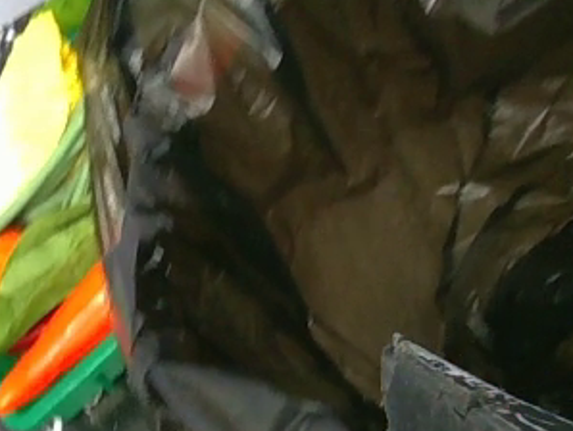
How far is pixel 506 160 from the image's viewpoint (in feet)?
1.148

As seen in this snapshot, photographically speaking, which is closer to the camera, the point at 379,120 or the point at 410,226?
the point at 379,120

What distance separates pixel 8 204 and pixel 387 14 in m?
0.350

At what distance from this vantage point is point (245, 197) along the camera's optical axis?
0.274 m

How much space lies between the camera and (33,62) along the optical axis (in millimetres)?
528

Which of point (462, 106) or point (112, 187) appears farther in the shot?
point (462, 106)

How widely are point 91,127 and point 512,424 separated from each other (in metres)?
0.196

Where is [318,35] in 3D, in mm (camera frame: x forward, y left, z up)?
(281, -11, 65)

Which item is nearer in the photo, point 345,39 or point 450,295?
point 345,39

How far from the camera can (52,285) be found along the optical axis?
49.7 centimetres

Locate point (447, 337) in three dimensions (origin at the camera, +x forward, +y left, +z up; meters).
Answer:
(0.356, -0.072, -0.056)

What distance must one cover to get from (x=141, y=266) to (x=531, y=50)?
17.0 centimetres

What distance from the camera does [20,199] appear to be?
1.733 feet

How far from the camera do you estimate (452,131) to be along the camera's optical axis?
0.363 meters

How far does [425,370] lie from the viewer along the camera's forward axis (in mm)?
127

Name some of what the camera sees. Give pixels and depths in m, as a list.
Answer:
- bag (416,133): 0.366 m

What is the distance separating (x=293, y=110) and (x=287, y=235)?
73mm

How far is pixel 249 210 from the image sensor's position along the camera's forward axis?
0.894 feet
